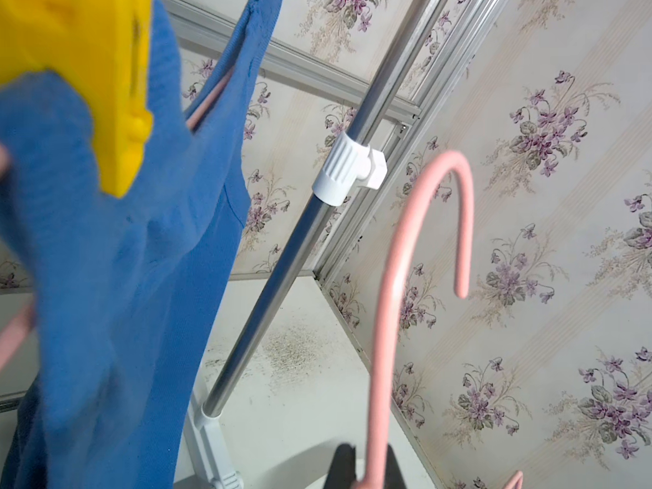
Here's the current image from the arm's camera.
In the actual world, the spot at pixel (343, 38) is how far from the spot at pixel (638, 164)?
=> 17.4 in
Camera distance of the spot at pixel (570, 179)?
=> 20.4 in
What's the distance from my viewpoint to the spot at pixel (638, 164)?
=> 17.9 in
